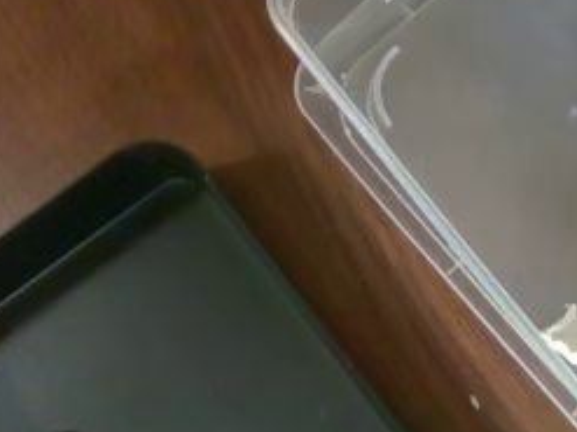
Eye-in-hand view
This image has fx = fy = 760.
[request] Give an estimate of the distance between the surface at (237, 24) and the surface at (230, 71).
[reply] ~0.9 inches
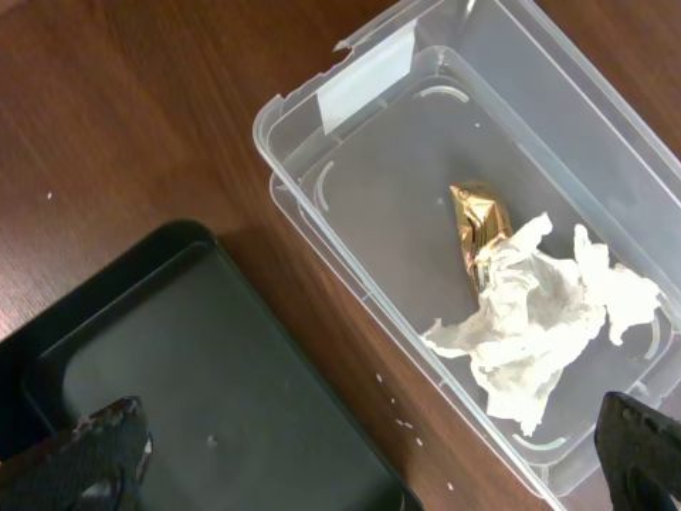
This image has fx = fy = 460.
[request] Give an estimate of the distance between the surface at (163, 104) and the surface at (126, 173).
[reply] ~2.4 inches
